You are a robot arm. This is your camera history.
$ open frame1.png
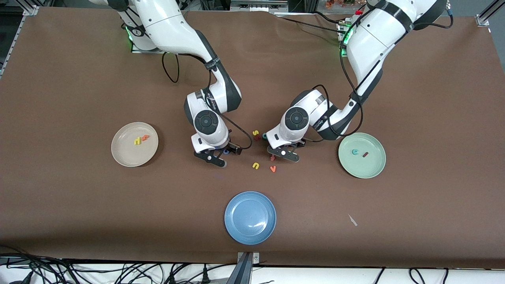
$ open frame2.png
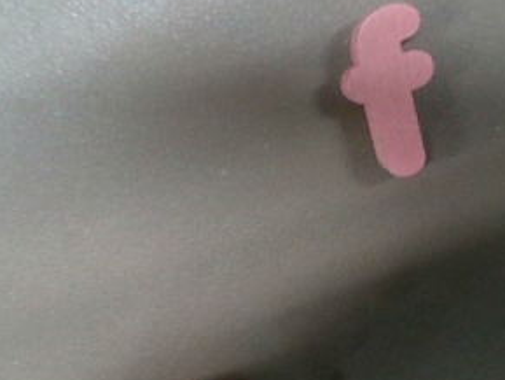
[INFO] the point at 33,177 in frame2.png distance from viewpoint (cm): 14.2
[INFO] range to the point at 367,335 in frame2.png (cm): 15.0
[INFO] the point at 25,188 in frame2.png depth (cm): 14.2
